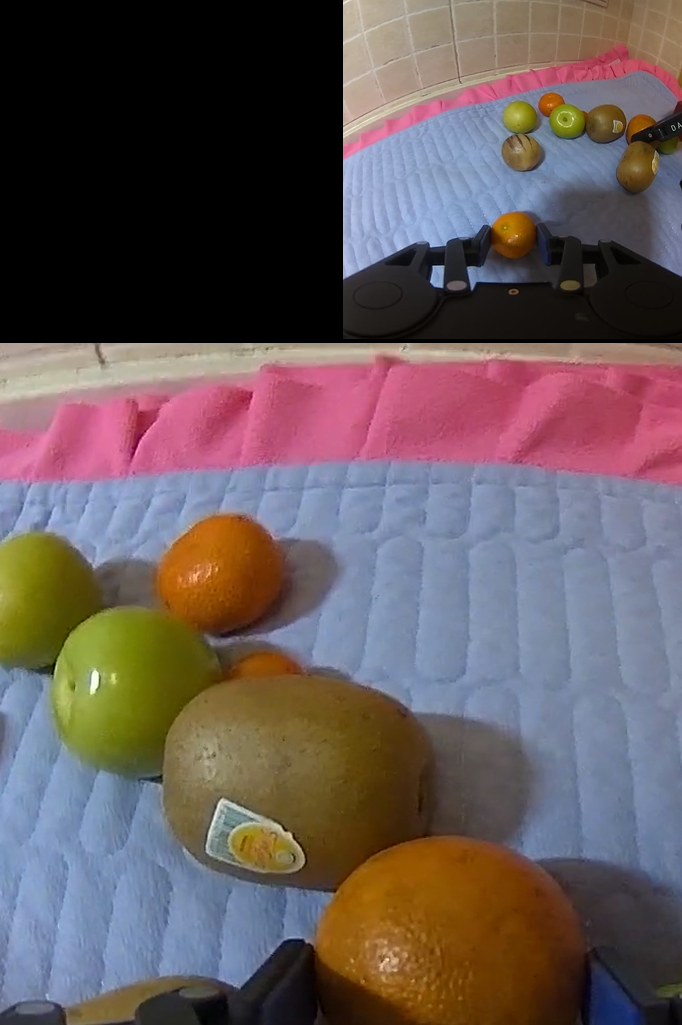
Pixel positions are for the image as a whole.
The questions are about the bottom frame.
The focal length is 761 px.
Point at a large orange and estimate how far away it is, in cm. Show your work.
Pixel: (448, 959)
Opposite edges: (317, 969), (584, 969)
Size in the image = 584 − 317 = 267 px
Real size ≈ 4.6 cm
Distance from the camera = focal length × real size ÷ size in the image = 761 × 4.6 ÷ 267 = 13.1 cm
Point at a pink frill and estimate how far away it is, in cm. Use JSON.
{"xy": [550, 415], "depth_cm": 27.1}
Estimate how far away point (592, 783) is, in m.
0.212
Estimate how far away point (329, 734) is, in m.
0.165
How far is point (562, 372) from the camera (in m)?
0.276
